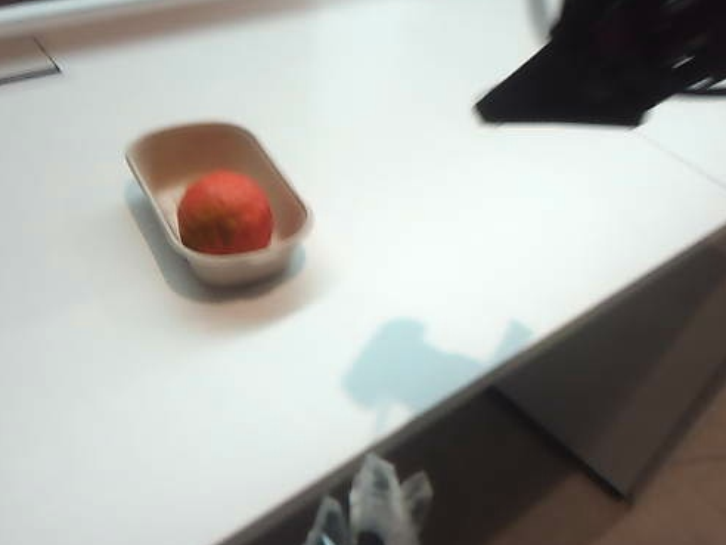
> What's the z-distance of the orange at column 225, row 211 from the camera? [cm] No need to be exact.
51 centimetres
> the camera and the lunchbox at column 149, row 158 more than 120 centimetres apart?
no
> What depth would a depth sensor at the camera report for the spot at column 16, row 188? [cm] No need to be exact.
61 centimetres
> Estimate depth: the spot at column 267, row 362. [cm] No need to be exact.
49 centimetres
> In three-dimensional space, how far apart are the orange at column 225, row 211 and the lunchbox at column 149, row 158? [cm] No need to be exact.
13 centimetres
> Need the farther of the spot at column 487, row 352 and the spot at column 437, row 522 from the camera.
the spot at column 437, row 522
